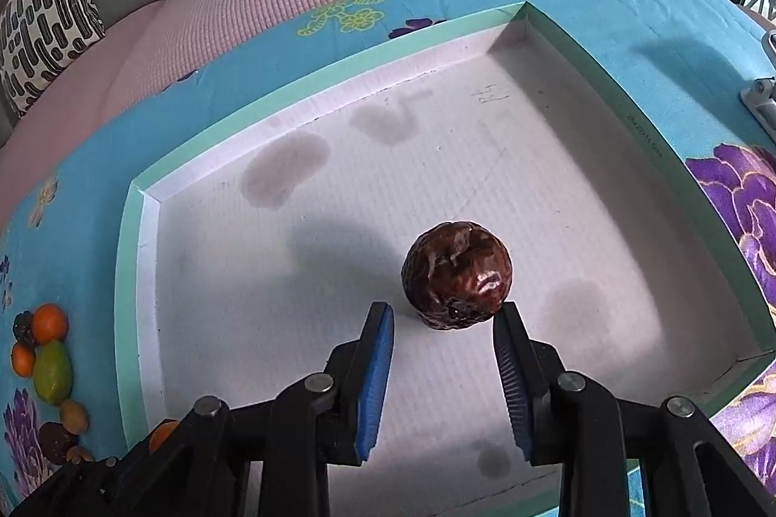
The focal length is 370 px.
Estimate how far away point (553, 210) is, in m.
0.17
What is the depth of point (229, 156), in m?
0.21
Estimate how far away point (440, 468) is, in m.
0.12
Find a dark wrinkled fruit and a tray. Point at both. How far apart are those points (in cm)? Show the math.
Dark wrinkled fruit: at (457, 277), depth ≈ 12.5 cm
Tray: at (129, 286), depth ≈ 17.4 cm
Offset across the image ≈ 20.6 cm
Depth offset = 17.4 - 12.5 = 4.9 cm
Total distance = √(offset across the image² + depth offset²) = √(20.6² + 4.9²) = 21.2 cm
